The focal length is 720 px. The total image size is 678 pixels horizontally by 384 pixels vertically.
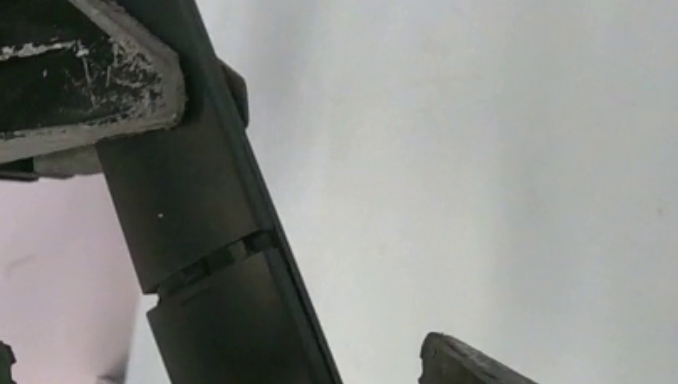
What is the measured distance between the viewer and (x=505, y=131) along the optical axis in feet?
1.472

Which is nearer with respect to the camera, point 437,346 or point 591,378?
point 437,346

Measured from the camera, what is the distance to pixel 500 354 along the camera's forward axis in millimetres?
420

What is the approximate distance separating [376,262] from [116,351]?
0.434 meters

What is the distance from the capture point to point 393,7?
1.773 feet

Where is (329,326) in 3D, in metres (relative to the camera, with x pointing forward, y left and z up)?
(0.527, 0.008, -0.098)

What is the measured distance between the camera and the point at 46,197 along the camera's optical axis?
2.424ft

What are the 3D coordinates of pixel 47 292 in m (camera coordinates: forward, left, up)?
(0.744, 0.317, -0.108)

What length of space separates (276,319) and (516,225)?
0.305 meters

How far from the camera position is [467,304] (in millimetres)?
443

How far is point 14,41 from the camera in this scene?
0.562 feet

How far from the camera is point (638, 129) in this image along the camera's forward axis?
0.391 metres

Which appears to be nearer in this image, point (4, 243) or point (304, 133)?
point (304, 133)

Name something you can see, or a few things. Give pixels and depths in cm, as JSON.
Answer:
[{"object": "remote", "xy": [213, 243], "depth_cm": 15.3}]

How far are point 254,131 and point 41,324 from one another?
13.04 inches

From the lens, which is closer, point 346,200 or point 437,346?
point 437,346

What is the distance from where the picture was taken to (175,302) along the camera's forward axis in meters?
0.154

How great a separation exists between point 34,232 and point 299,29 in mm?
356
